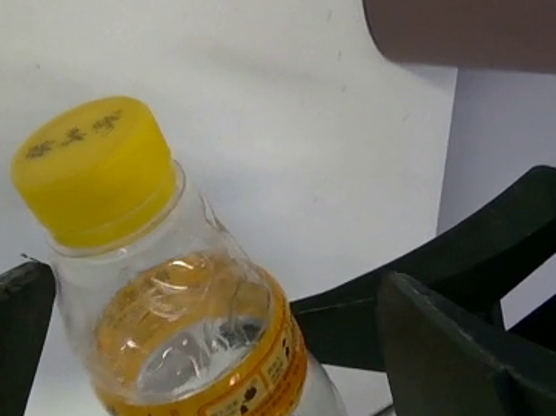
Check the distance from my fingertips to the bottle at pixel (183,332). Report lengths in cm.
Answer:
1.4 centimetres.
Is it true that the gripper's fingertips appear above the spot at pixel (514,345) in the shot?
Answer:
Yes.
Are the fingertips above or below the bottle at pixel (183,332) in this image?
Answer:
Above.
